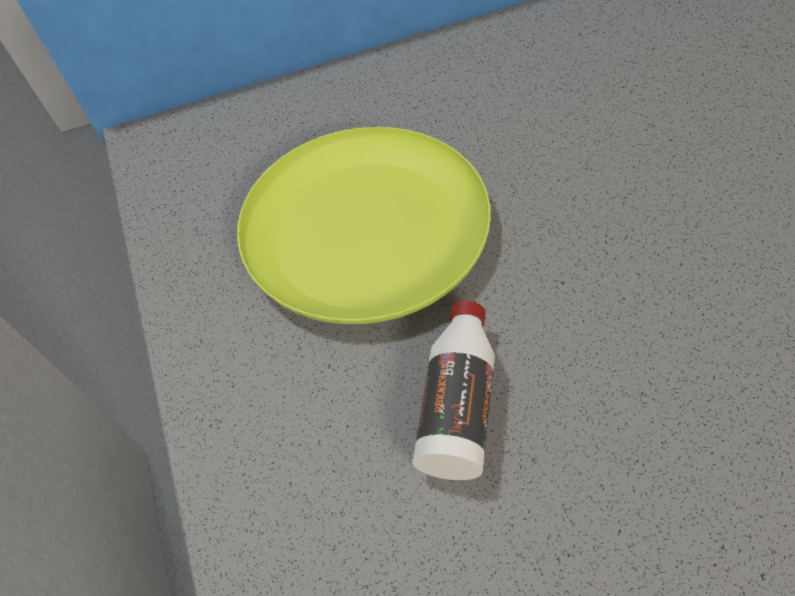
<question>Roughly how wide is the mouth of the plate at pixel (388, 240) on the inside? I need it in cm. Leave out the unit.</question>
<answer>24.6</answer>
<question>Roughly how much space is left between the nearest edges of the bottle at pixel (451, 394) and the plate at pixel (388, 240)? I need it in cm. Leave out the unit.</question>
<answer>1.8</answer>
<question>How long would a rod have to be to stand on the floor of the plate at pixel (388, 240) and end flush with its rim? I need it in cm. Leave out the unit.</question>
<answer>2.6</answer>
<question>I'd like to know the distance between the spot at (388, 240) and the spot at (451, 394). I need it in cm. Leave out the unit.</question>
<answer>21.2</answer>
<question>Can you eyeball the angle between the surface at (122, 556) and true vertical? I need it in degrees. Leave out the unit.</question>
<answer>0</answer>
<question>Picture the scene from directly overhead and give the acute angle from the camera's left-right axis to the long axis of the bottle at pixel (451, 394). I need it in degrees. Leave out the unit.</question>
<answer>80</answer>
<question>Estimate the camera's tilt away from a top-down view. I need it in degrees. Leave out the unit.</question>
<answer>35</answer>
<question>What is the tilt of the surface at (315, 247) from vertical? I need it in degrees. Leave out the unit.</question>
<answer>90</answer>
